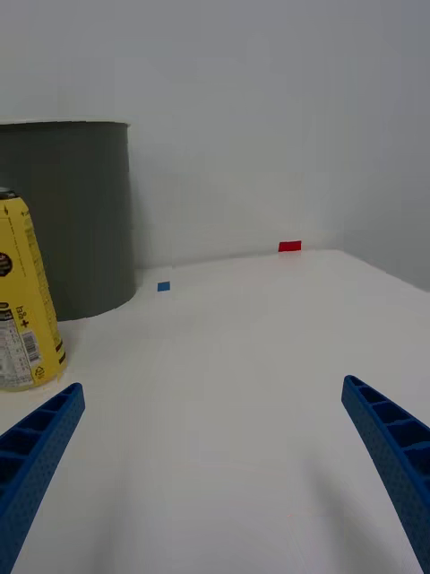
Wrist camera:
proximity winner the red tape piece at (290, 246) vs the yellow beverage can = yellow beverage can
